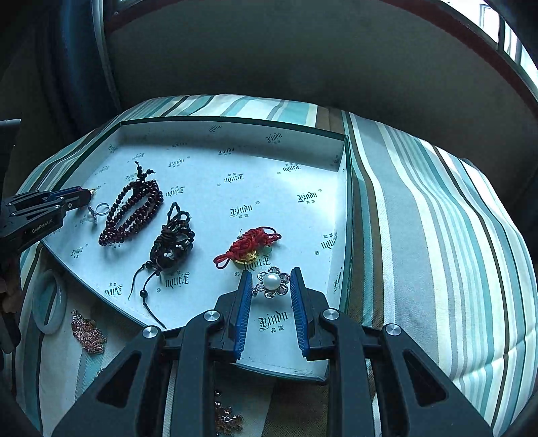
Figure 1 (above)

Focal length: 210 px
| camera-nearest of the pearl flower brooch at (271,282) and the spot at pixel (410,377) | The spot at pixel (410,377). |
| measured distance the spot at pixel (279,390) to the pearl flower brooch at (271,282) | 2.7 inches. |
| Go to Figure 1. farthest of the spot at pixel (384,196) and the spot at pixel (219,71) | The spot at pixel (219,71). |
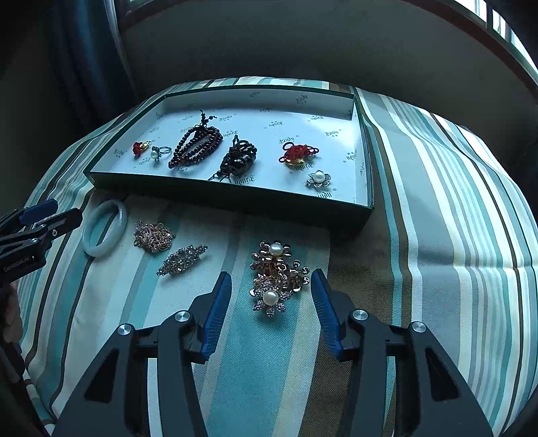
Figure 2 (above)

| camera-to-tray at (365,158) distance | 6.5 inches. |
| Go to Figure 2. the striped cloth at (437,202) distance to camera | 6.7 inches. |
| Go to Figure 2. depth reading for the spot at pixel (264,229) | 6.3 inches. |
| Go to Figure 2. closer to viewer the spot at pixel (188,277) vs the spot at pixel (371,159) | The spot at pixel (188,277). |
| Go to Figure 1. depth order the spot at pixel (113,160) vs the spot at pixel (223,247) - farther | The spot at pixel (113,160). |
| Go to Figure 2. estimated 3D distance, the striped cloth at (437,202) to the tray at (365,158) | 4.0 inches. |
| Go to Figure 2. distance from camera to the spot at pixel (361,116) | 7.7 inches. |
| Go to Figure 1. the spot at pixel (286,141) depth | 8.4 inches. |
